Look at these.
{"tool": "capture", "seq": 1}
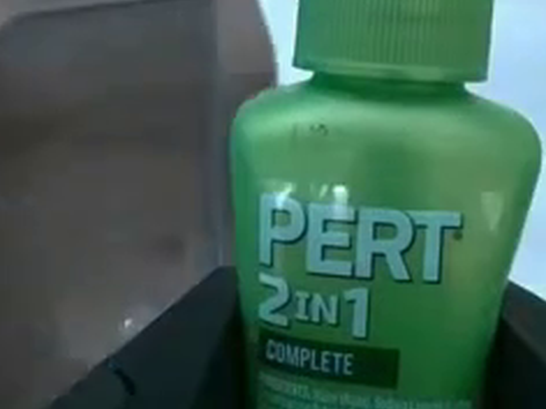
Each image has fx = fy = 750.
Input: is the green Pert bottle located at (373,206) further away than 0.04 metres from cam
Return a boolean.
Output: True
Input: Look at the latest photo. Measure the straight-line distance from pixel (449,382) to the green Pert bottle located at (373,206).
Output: 0.021 metres.
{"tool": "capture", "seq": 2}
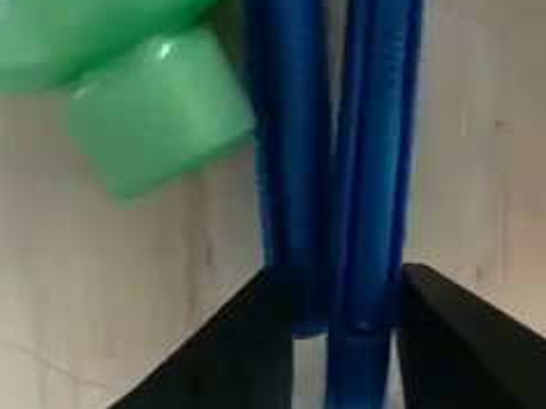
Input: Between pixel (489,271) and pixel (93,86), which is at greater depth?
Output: Pixel (489,271).
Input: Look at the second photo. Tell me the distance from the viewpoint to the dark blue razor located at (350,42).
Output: 0.099 metres.
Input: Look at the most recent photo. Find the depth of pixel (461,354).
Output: 0.084 metres.
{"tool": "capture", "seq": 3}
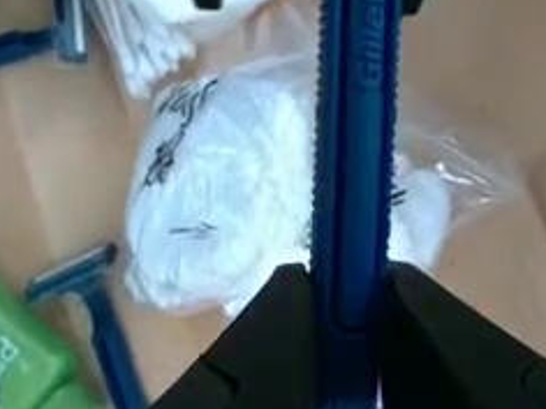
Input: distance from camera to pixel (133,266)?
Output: 0.256 metres.
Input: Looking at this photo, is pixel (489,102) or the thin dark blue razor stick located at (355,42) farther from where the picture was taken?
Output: Pixel (489,102).
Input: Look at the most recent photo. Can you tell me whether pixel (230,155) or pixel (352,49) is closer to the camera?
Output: Pixel (352,49).
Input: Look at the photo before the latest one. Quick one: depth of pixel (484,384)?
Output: 0.078 metres.
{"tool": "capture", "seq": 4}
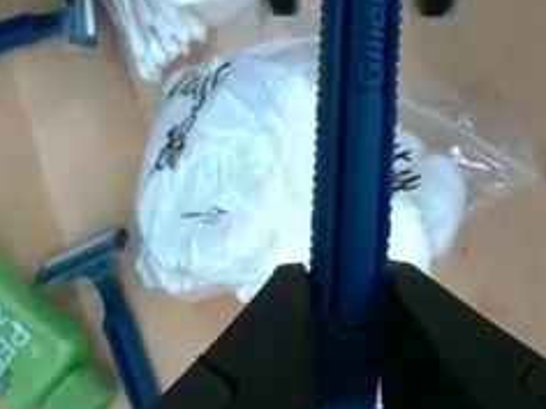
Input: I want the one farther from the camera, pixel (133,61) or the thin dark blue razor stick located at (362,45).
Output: Pixel (133,61).
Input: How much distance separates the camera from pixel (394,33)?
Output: 0.097 metres.
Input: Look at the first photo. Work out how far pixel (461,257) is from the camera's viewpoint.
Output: 0.080 metres.
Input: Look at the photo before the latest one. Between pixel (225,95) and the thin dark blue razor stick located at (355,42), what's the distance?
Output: 0.134 metres.
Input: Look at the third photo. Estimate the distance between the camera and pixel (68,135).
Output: 0.301 metres.
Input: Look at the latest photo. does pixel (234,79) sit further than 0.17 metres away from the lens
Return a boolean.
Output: True
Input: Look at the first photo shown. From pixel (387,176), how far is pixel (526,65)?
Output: 0.182 metres.
